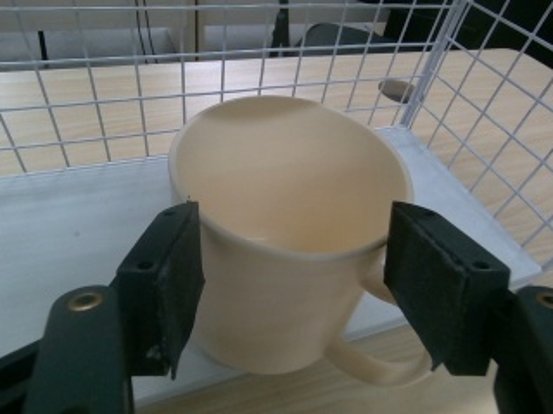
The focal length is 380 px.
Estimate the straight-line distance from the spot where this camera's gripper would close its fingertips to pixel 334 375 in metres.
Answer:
0.11

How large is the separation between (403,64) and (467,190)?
0.728ft

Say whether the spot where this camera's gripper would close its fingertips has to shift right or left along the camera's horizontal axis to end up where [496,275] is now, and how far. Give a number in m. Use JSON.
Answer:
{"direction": "right", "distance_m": 0.037}

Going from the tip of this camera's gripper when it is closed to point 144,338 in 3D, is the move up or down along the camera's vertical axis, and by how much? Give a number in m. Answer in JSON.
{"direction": "down", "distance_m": 0.018}

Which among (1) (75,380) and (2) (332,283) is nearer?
(1) (75,380)

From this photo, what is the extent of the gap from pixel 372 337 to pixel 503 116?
304 mm

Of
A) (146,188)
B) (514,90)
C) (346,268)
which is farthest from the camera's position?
(514,90)

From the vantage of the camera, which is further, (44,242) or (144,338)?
(44,242)

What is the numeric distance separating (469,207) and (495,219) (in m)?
0.02

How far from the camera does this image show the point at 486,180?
0.31 metres

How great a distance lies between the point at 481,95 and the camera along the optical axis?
41.4 centimetres

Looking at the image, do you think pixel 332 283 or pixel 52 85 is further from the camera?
pixel 52 85

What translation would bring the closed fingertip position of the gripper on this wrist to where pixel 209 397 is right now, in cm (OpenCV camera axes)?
(-3.5, 8.1, 5.8)

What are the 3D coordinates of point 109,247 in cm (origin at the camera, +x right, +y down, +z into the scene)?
(-9.1, 2.2, 19.9)

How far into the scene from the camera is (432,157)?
299mm

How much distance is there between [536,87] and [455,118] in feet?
0.53

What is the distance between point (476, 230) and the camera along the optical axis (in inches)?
9.80

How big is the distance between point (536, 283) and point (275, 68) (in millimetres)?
289

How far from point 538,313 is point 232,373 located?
13.6 centimetres

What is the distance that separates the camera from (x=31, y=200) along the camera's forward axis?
8.33 inches

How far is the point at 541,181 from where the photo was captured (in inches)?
12.72

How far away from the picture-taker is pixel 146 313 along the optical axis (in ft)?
0.23

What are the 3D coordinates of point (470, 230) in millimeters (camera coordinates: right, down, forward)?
(125, 15, 248)

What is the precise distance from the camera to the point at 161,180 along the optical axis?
0.24 meters

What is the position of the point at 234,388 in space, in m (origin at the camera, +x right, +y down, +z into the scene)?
(-0.020, 0.086, 0.176)

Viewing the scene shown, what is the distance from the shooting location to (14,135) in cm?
26.2

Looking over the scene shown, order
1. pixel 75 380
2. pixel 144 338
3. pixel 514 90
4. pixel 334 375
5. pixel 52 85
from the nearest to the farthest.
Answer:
pixel 75 380, pixel 144 338, pixel 334 375, pixel 52 85, pixel 514 90
